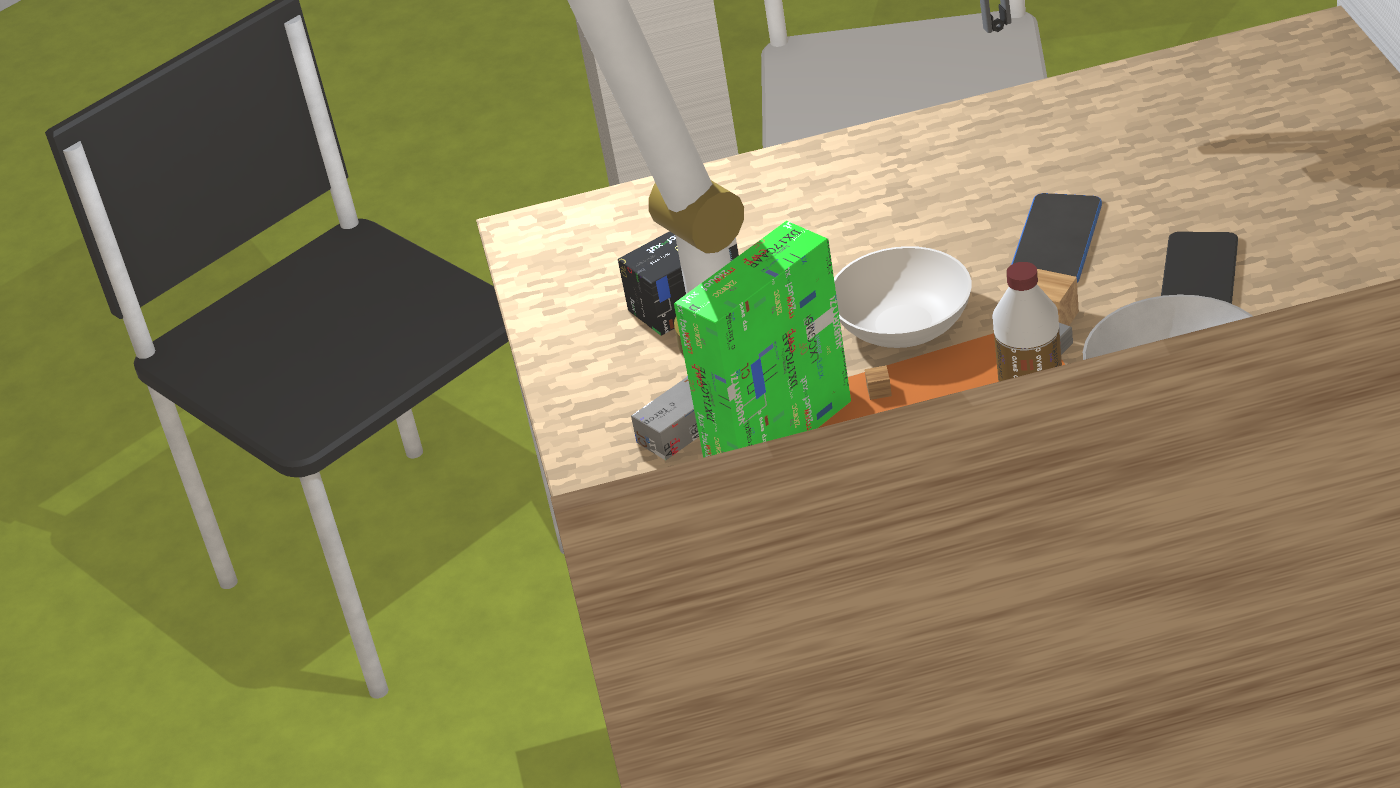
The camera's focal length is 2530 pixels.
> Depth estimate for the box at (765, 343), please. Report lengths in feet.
It's about 8.2ft away.
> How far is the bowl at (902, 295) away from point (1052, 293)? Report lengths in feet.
About 0.6ft apart.
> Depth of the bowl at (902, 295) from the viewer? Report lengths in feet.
Close to 9.0ft.
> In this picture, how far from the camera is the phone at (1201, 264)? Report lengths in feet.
Maybe 8.9ft.
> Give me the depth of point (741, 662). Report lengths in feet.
I'd say 6.6ft.
